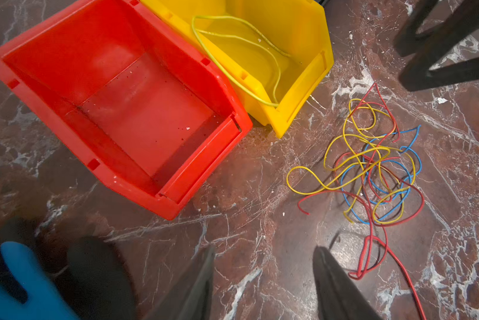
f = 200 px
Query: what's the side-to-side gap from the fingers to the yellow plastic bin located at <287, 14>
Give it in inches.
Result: In the left-right direction, the yellow plastic bin located at <287, 14> is displaced from the claw by 1.1 in right.
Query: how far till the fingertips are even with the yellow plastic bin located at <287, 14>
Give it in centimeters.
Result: The approach-axis offset between the TCP and the yellow plastic bin located at <287, 14> is 20.8 cm.
